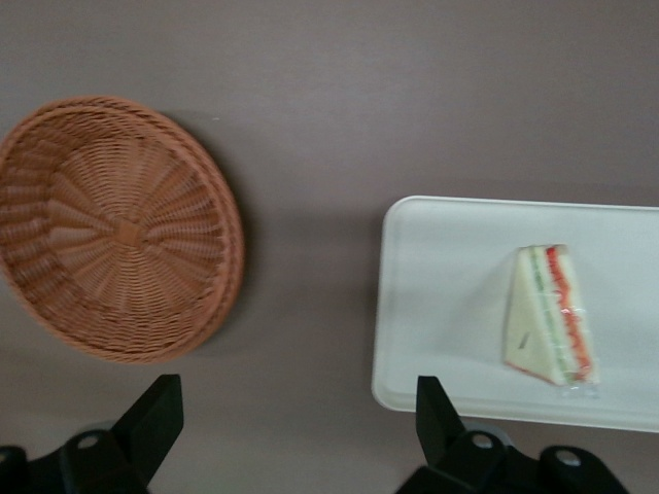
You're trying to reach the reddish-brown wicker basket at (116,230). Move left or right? left
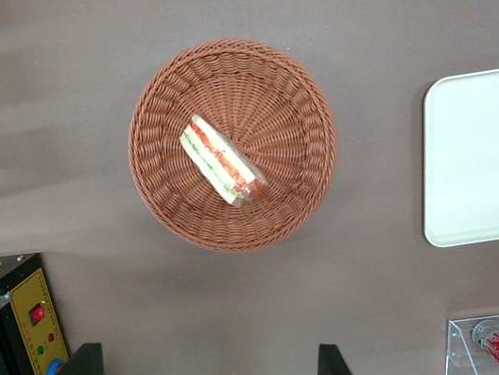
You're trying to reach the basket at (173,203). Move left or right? left
